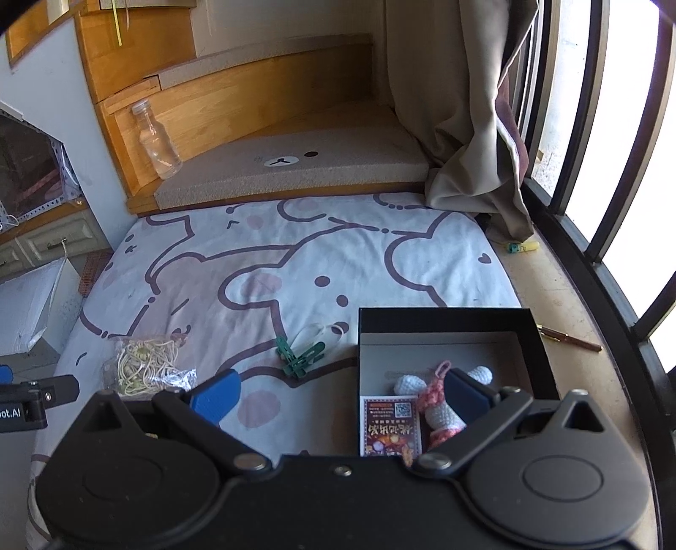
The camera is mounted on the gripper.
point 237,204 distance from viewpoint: 23 inches.
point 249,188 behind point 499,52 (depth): 8 inches.
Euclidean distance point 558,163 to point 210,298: 25 inches.
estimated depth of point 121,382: 11 inches.
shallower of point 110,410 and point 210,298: Point 110,410.
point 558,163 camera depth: 18 inches.
